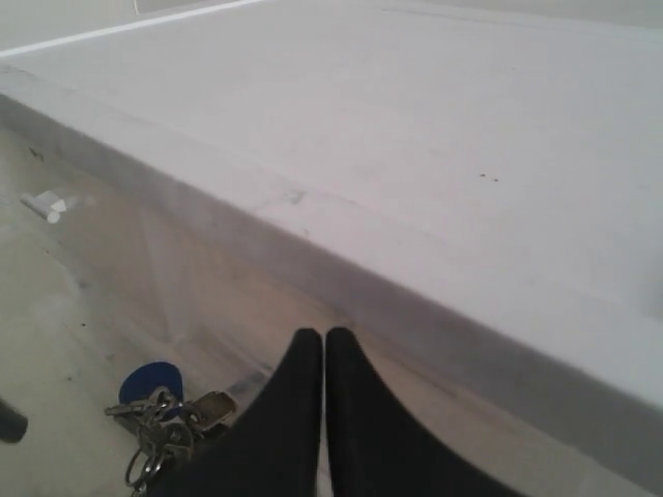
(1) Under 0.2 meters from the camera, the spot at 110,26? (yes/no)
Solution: No
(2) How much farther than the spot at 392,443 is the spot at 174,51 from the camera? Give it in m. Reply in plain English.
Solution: Something like 0.220 meters.
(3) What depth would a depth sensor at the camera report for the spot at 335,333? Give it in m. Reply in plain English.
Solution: 0.110 meters from the camera.
